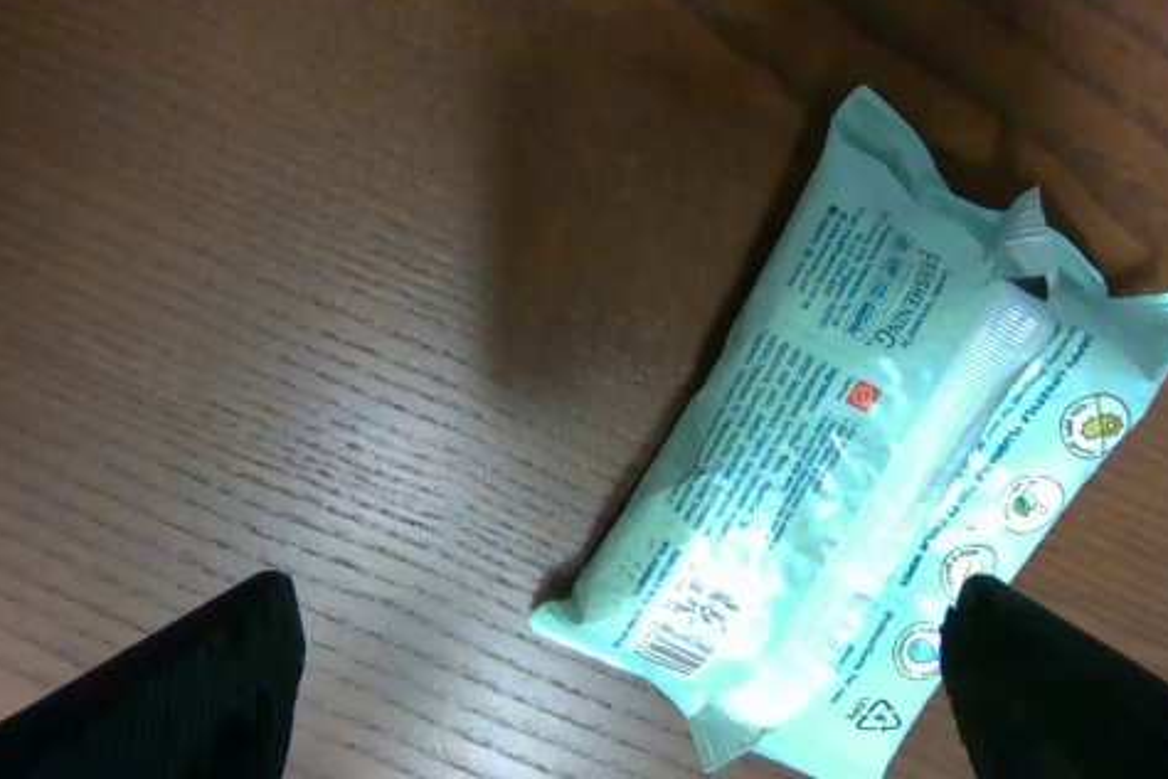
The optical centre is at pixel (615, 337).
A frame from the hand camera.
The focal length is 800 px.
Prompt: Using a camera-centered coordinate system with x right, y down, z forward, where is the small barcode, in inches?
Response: (0.5, 2.3, 6.4)

